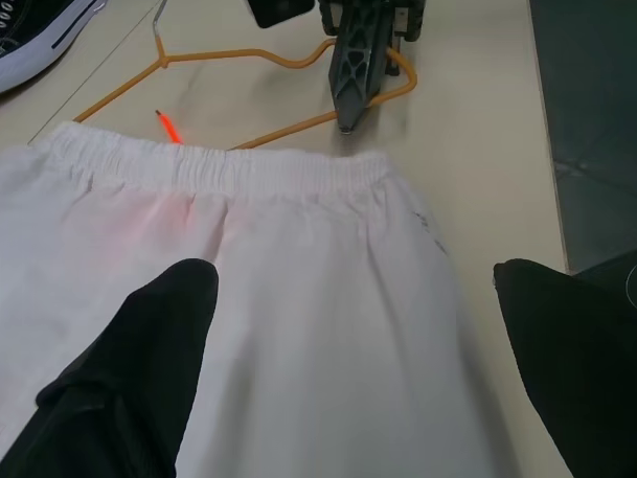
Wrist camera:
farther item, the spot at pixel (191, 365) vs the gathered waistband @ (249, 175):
The gathered waistband @ (249, 175)
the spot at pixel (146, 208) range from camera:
217mm
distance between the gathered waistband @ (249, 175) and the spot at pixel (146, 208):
58mm
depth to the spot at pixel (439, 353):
142mm
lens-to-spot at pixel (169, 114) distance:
291mm
